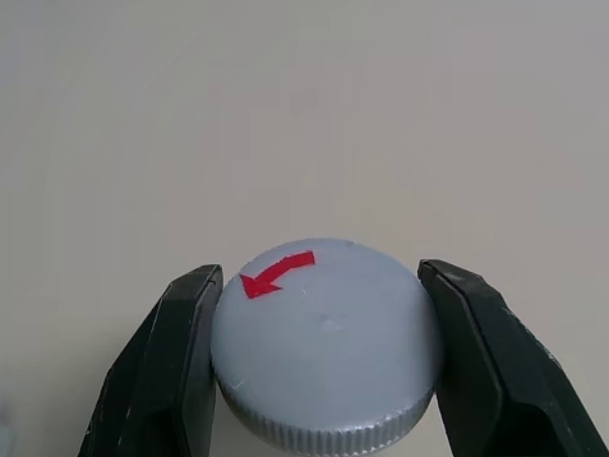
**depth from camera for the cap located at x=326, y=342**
It's 9.9 cm away.

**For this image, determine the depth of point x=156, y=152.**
The camera is 25.6 cm from point x=156, y=152.

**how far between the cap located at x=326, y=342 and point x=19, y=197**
I'd say 20.9 cm.

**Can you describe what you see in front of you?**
A round, grey lid-like object with a ridged edge sits between two dark gripper fingers. A curved red arrow is marked on its top. The background is a plain, pale beige-grey surface, with a small part of something pale at the lower left edge.

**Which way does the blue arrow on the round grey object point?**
The arrow is red, not blue; it points left and slightly down.

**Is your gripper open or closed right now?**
Partly open, around an object.

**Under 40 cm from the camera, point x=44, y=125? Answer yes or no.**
yes

